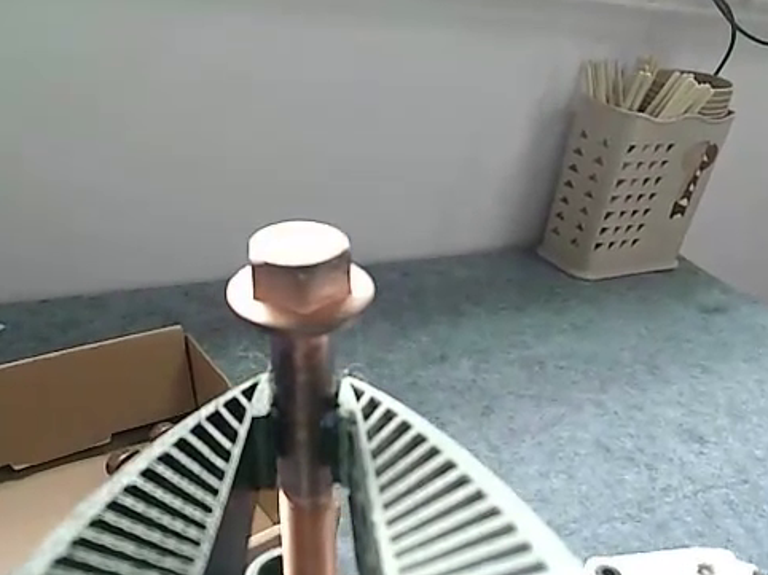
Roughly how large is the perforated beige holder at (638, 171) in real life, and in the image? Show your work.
True span ≈ 15.2 cm
Opposite edges: (611, 275), (653, 118)
Apparent span = √((653 - 611)² + (275 - 118)²) = 163 px
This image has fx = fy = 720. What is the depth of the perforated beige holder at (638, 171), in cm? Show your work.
Distance = focal length × true span / apparent span = 720 × 15.2 / 163 = 67.1 cm
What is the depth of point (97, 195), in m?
0.497
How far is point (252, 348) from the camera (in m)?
0.494
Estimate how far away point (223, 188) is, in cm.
54.0
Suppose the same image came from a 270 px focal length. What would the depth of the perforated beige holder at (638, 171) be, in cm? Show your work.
Distance = focal length × true span / apparent span = 270 × 15.2 / 163 = 25.2 cm
